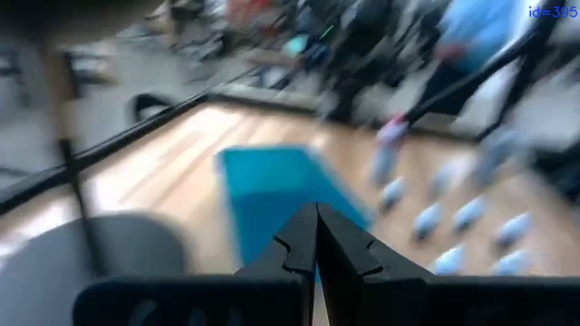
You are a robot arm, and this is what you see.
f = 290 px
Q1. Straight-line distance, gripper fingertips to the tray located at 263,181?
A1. about 31.7 centimeters

